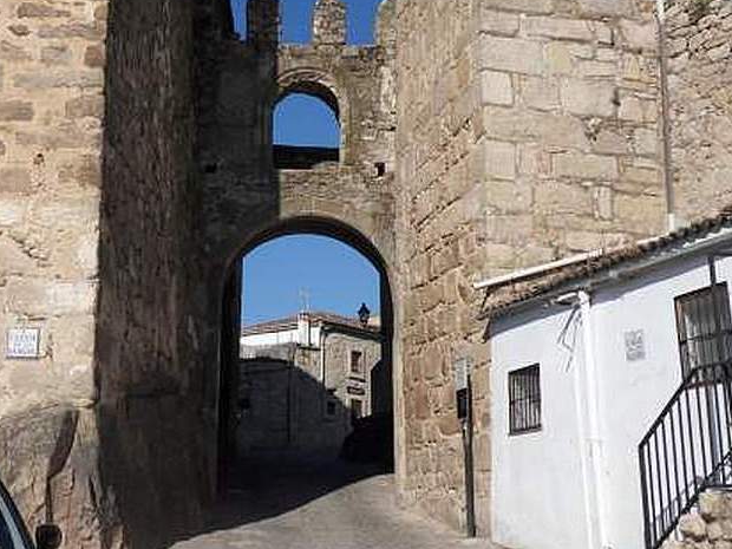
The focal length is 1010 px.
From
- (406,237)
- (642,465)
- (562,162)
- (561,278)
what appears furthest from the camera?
(406,237)

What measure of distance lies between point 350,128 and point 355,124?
0.11m

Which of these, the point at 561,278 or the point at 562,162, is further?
the point at 562,162

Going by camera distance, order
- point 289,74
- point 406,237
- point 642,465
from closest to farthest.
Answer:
point 642,465 < point 406,237 < point 289,74

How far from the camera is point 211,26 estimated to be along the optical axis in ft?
49.9

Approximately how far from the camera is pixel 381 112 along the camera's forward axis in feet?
50.1

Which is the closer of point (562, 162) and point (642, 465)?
point (642, 465)

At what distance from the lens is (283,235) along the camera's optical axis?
633 inches

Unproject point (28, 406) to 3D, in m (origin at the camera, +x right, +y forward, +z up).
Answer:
(-2.48, 7.42, -0.97)

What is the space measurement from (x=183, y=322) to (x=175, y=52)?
333 cm

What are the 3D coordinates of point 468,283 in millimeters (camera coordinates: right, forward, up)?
(1039, 10380, -95)

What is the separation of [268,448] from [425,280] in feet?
65.3

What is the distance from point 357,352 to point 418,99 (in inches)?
1061

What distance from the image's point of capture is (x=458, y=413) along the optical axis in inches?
408

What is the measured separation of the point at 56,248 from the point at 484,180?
4391 mm

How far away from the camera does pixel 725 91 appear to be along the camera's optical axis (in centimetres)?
1074

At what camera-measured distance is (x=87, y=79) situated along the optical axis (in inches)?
317

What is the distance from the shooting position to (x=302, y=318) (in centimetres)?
3901

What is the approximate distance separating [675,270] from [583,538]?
222 centimetres

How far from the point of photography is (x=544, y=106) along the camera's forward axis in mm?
10567

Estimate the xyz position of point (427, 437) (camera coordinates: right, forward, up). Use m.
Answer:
(0.69, 11.42, -1.82)

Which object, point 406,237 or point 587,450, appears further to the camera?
point 406,237

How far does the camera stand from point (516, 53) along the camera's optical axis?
10.6 meters
